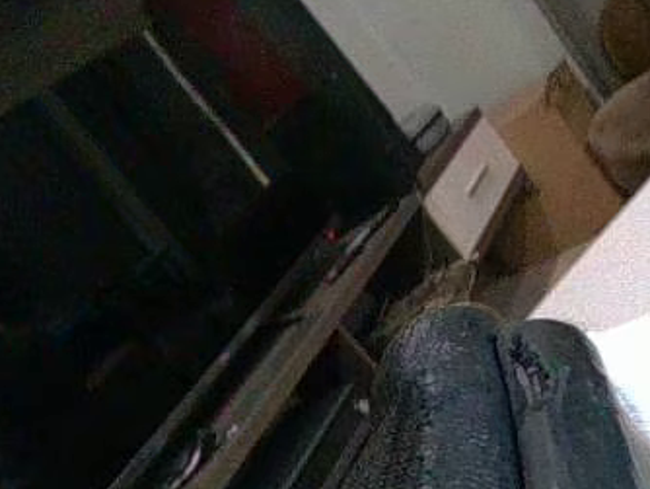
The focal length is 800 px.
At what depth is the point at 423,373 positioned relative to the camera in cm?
7.4

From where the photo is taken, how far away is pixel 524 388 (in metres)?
0.072

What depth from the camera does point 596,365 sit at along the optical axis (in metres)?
0.077

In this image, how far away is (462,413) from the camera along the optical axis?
68 mm

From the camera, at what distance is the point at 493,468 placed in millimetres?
63

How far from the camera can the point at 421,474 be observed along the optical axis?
0.061 meters

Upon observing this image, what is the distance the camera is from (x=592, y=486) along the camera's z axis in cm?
5.9

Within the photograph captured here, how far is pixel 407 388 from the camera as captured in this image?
0.073 meters
